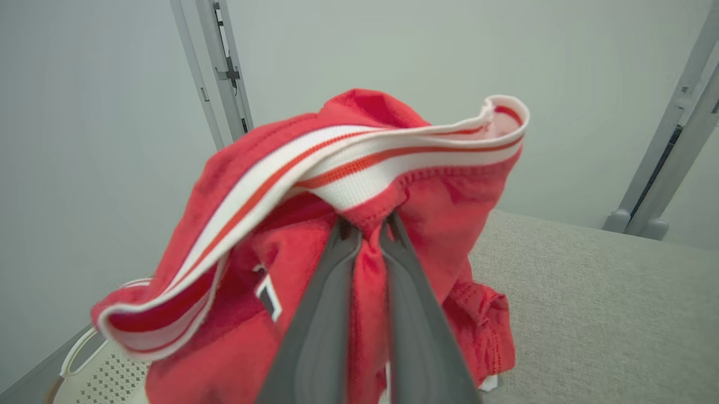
Question: Which is the closer of the two, the spot at pixel (658, 318) or the pale perforated chair at (106, 375)? Return JSON.
Answer: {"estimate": "spot at pixel (658, 318)"}

Question: Along the optical axis, what's the offset from the spot at pixel (637, 57) to the spot at pixel (109, 115)? I need it in mm. Return JSON.
Answer: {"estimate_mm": 81}

Question: Please identify which of the spot at pixel (606, 329) and the spot at pixel (155, 207) is nearest the camera. Return JSON.
Answer: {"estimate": "spot at pixel (606, 329)"}

Question: What's the camera depth reading for the spot at pixel (63, 262)? I need it in mm. Return JSON.
Answer: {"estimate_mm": 508}

